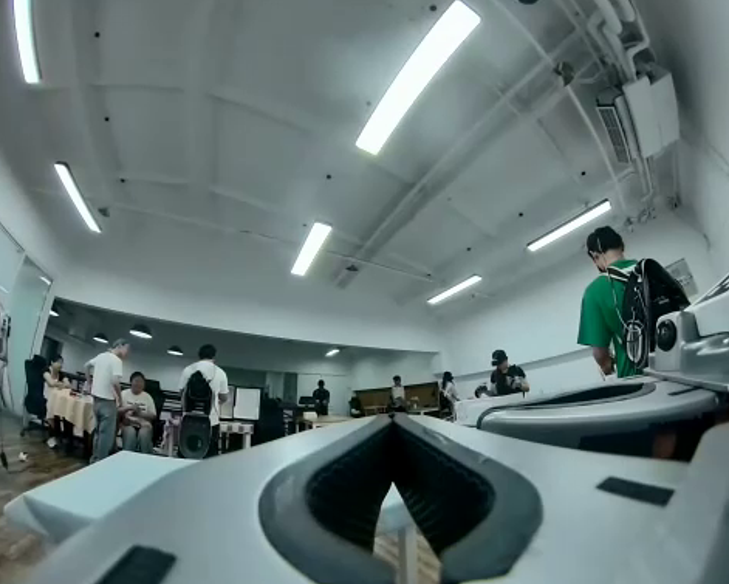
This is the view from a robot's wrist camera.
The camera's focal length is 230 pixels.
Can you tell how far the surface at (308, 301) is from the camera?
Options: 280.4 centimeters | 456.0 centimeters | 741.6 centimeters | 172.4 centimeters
456.0 centimeters
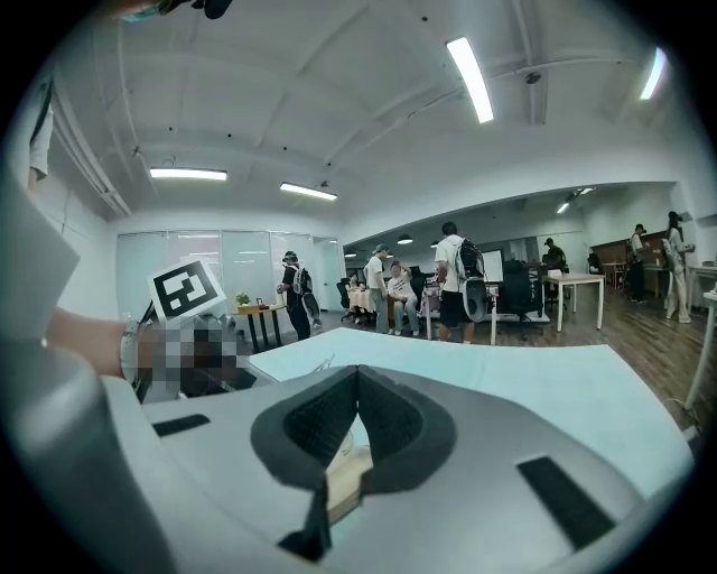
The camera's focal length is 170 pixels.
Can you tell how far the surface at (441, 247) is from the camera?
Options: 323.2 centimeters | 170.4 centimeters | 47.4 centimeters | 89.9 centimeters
170.4 centimeters
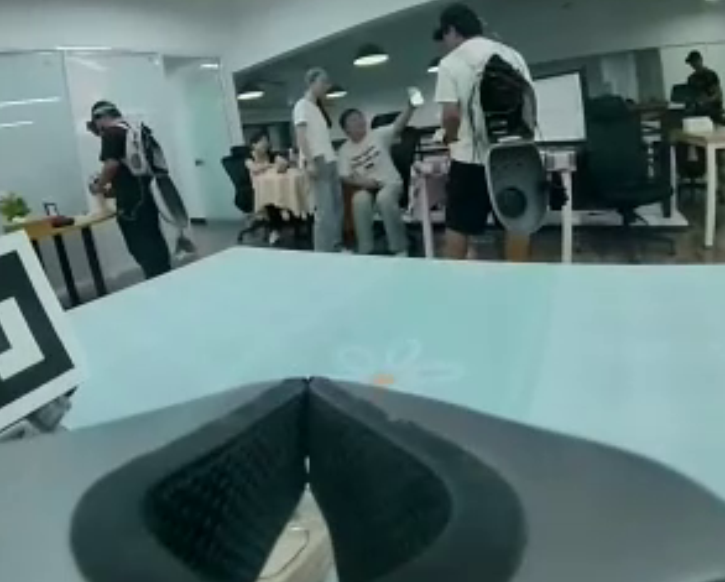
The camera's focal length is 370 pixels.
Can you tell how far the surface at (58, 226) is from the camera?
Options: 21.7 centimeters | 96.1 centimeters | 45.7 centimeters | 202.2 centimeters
202.2 centimeters
